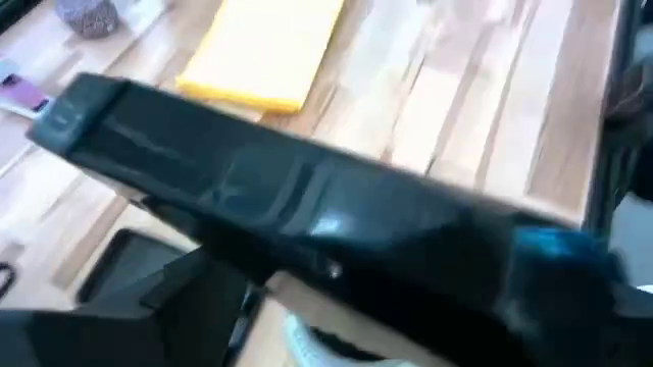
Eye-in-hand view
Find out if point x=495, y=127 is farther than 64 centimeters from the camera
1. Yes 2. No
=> 2
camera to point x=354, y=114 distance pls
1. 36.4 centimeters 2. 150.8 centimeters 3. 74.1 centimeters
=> 1
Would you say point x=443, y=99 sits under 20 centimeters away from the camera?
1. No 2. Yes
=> 1
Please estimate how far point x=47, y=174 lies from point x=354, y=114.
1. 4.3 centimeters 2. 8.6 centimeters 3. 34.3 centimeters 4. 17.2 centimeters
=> 3
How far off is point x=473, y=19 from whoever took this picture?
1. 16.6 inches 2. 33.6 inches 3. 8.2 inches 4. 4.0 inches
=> 1
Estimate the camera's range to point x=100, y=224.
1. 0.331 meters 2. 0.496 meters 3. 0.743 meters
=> 1
